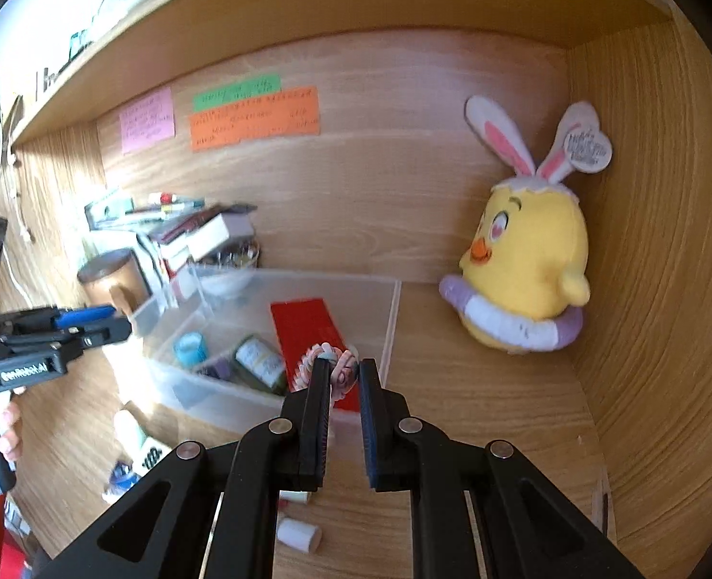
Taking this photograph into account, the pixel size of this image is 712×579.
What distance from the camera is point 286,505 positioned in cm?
16.8

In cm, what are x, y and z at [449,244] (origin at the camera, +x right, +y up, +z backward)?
(12.6, 6.0, -38.3)

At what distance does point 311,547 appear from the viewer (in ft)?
0.426

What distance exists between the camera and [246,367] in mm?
229

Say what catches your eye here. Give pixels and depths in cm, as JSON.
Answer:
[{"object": "teal tape roll", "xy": [191, 349], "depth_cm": 28.2}, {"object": "small white cap", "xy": [299, 535], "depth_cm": 13.4}]

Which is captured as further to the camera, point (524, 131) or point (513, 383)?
point (524, 131)

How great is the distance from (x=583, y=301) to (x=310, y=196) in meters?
0.339

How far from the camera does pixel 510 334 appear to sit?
0.218m

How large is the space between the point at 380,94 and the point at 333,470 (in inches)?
15.20

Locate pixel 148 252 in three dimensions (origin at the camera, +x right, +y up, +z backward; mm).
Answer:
(-280, 52, -329)

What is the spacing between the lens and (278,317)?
0.262 m

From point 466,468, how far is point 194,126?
0.490 meters

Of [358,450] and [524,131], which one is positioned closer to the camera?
[358,450]

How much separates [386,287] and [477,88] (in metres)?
0.261

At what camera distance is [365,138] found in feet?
1.088

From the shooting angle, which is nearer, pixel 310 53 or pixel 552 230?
pixel 552 230

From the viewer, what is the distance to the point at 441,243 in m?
0.384

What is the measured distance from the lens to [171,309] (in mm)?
297
